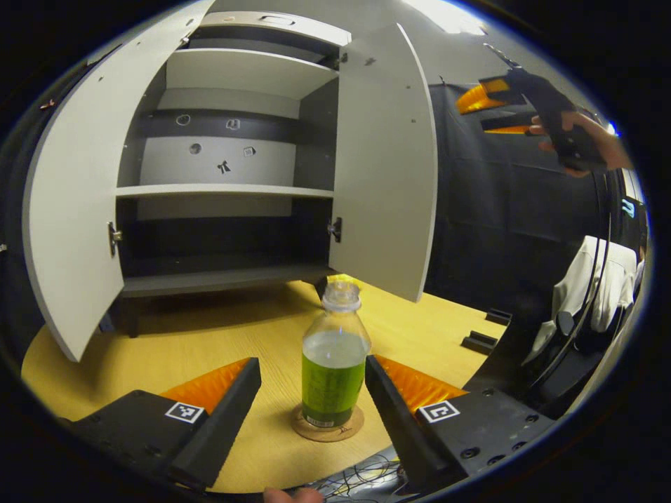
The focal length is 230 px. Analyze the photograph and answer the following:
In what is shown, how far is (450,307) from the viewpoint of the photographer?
63.5 centimetres

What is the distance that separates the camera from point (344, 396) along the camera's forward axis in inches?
6.67

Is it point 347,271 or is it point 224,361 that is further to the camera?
point 347,271

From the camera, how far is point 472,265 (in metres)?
1.134

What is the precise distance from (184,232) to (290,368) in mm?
502

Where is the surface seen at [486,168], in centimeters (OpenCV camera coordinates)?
(83.5, -50.7, 94.3)

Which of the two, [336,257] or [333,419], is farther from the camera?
[336,257]

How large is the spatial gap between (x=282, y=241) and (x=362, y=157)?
428 millimetres

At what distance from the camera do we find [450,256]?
123.7 centimetres

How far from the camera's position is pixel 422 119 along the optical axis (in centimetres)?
29.9

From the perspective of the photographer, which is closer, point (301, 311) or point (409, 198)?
point (409, 198)

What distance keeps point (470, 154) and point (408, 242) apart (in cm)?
108.1

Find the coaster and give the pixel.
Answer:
[335,434]

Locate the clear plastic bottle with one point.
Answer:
(333,364)

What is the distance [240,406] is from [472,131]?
4.841 feet

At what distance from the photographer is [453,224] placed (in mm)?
1196

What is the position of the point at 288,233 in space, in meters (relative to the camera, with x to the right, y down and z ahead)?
(-0.156, -0.069, 0.726)

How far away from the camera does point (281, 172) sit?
2.317 ft

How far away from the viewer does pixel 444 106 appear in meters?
1.008
